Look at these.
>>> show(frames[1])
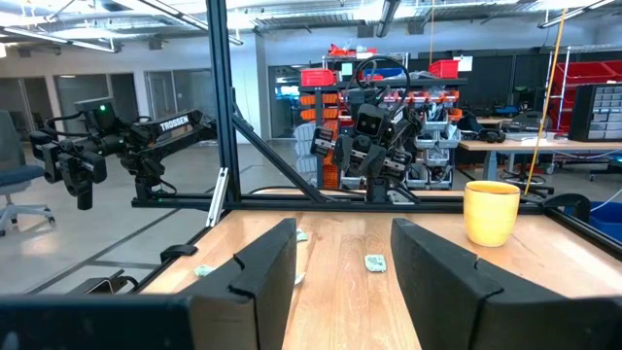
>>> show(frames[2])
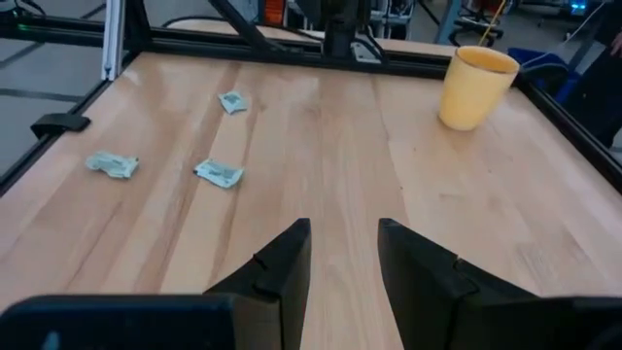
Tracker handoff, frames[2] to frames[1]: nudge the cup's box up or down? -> down
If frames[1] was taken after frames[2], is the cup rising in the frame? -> no
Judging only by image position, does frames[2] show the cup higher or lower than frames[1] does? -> higher
